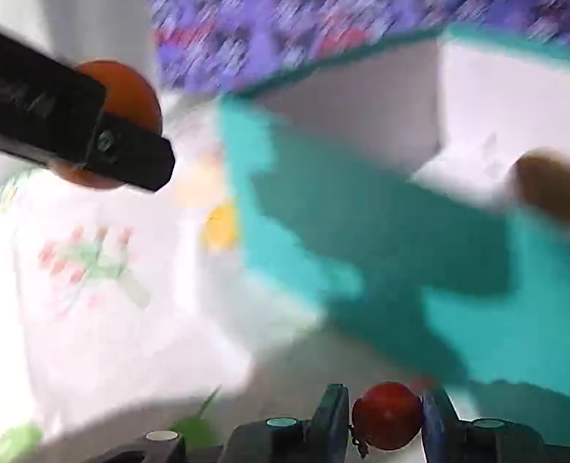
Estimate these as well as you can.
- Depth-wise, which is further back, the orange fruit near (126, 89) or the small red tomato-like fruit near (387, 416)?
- the orange fruit
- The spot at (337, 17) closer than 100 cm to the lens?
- yes
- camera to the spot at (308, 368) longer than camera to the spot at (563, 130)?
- no
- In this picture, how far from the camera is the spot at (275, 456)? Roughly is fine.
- 9 cm
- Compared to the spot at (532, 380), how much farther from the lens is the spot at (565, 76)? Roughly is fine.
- 13 cm
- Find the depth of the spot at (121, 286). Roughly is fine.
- 35 cm
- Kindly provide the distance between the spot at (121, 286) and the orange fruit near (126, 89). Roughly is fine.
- 21 cm
